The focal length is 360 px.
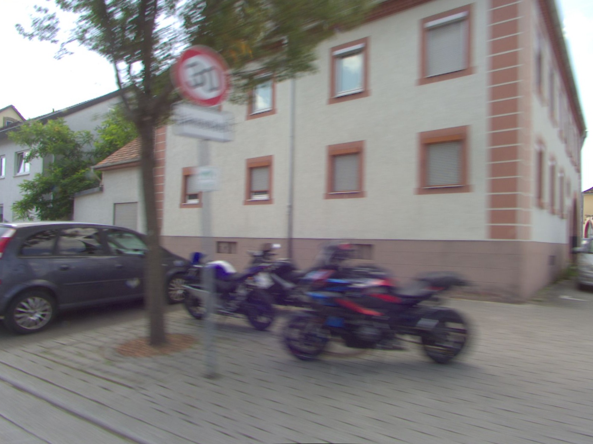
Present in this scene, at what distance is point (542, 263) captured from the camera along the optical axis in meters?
8.94

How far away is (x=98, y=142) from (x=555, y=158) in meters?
20.8

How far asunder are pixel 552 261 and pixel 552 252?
0.77 meters

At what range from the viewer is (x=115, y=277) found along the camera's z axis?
6.58 meters

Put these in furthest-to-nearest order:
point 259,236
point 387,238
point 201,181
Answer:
point 201,181
point 259,236
point 387,238

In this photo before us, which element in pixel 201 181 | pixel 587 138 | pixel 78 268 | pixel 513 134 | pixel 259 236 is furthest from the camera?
pixel 587 138

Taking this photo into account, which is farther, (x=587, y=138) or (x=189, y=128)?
(x=587, y=138)

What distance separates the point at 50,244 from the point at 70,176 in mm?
17446

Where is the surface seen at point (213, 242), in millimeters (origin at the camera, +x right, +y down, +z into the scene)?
(-2829, 686, 12674)

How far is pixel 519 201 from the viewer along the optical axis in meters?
7.36

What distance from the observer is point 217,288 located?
5.66 m

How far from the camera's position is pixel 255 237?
11.6 m

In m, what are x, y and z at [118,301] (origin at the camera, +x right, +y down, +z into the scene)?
(-3.17, 1.37, 6.65)

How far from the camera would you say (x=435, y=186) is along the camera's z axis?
8.48 meters

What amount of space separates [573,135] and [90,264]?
1906 centimetres

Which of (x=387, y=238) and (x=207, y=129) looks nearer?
(x=207, y=129)

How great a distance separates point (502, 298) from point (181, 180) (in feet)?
36.8

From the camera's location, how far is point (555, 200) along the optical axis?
35.5 ft

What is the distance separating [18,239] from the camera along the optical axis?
5502 mm

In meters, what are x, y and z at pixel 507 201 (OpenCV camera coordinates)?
(4.47, -0.42, 7.49)

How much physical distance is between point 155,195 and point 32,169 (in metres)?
21.1

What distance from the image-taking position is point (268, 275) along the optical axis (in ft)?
18.0

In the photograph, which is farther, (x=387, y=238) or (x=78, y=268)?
(x=387, y=238)
